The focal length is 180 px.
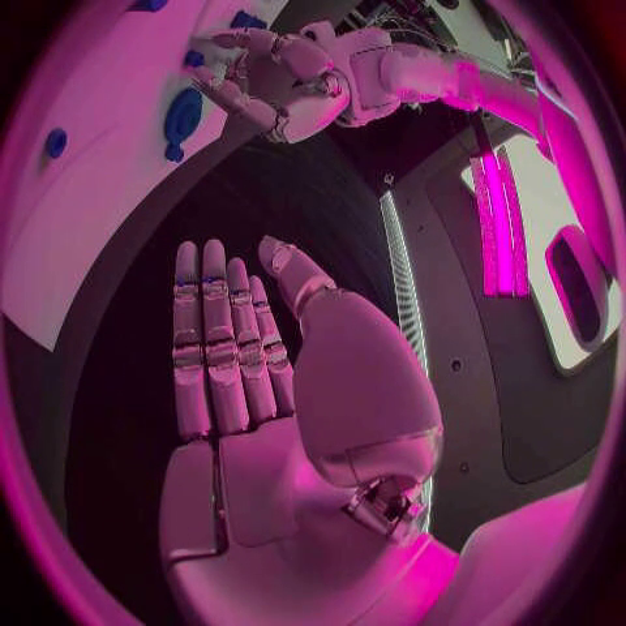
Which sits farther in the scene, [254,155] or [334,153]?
[334,153]

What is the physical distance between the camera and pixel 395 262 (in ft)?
6.71

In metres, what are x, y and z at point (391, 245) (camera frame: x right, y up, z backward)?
(1.113, 0.718, -2.169)

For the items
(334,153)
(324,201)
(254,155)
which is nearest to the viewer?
(254,155)

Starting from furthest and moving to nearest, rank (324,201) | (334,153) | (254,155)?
1. (334,153)
2. (324,201)
3. (254,155)

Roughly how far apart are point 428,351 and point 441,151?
7.146ft

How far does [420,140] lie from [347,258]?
2.08 metres

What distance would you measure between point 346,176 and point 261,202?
1.47 metres

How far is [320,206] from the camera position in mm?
1348

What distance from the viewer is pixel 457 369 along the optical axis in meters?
1.21

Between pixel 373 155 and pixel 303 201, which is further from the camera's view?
pixel 373 155

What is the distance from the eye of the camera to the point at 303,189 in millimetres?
1270

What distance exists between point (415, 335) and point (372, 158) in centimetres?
217.7

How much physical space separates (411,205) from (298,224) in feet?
6.14

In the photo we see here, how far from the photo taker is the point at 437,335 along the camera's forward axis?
56.69 inches

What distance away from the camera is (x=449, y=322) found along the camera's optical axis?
136.3cm

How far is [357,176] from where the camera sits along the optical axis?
2248 mm

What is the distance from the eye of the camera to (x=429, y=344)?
1.49 meters

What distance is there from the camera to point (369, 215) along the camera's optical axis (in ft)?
6.71

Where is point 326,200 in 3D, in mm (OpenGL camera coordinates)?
(151, 800, -1446)

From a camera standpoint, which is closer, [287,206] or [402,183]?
[287,206]

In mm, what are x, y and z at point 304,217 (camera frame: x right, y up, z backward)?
(-37, 541, -1183)

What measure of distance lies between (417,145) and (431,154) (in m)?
0.22
